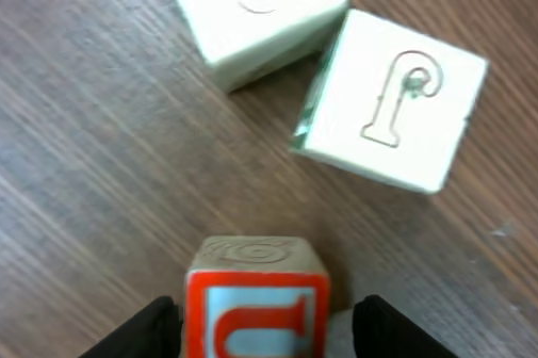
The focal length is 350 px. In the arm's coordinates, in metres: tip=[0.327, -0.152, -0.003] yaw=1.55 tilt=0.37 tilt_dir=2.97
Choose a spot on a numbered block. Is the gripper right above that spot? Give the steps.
Numbered block: at (257, 283)
Where the gripper would land: (268, 314)
Offset right in the picture ≈ -0.003 m
Offset up in the picture ≈ 0.017 m
Picture right, in the arm's axes = (cos(yaw), sin(yaw)) = (cos(1.55), sin(1.55)) = (0.021, 1.000)
Picture up, in the arm's axes = (-sin(yaw), cos(yaw)) = (-1.000, 0.021)
Move = offset right × picture right + offset up × picture up = -0.003 × (0.021, 1.000) + 0.017 × (-1.000, 0.021) = (-0.017, -0.003) m
Goal = tip + move = (0.327, -0.152) + (-0.017, -0.003) = (0.310, -0.155) m
Distance to move = √((-0.017)² + (-0.003)²) = 0.017 m
Lined up (within 0.02 m)? 0.017 < 0.02, so yes
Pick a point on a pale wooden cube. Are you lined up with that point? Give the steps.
Pale wooden cube: at (255, 33)
Where the gripper would land: (268, 314)
Offset right in the picture ≈ -0.003 m
Offset up in the picture ≈ 0.067 m
Picture right, in the arm's axes = (cos(yaw), sin(yaw)) = (cos(1.55), sin(1.55)) = (0.021, 1.000)
Picture up, in the arm's axes = (-sin(yaw), cos(yaw)) = (-1.000, 0.021)
Move = offset right × picture right + offset up × picture up = -0.003 × (0.021, 1.000) + 0.067 × (-1.000, 0.021) = (-0.067, -0.002) m
Goal = tip + move = (0.327, -0.152) + (-0.067, -0.002) = (0.260, -0.154) m
Distance to move = √((-0.067)² + (-0.002)²) = 0.067 m
Lined up (within 0.02 m)? 0.067 ≥ 0.02, so no
